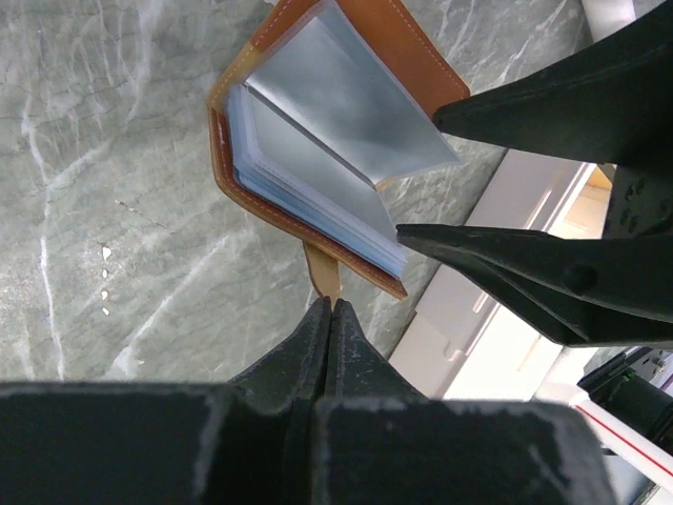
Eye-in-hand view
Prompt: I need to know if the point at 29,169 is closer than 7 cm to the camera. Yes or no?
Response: No.

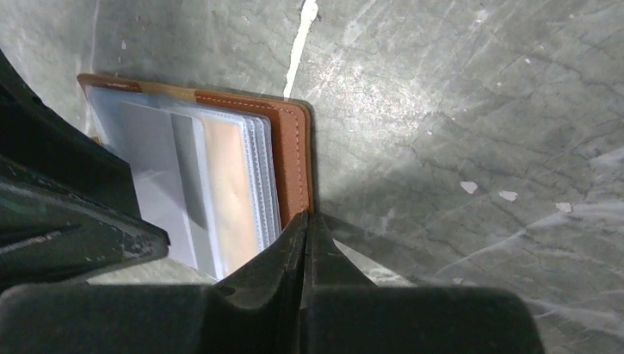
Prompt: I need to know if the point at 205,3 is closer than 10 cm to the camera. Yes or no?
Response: No.

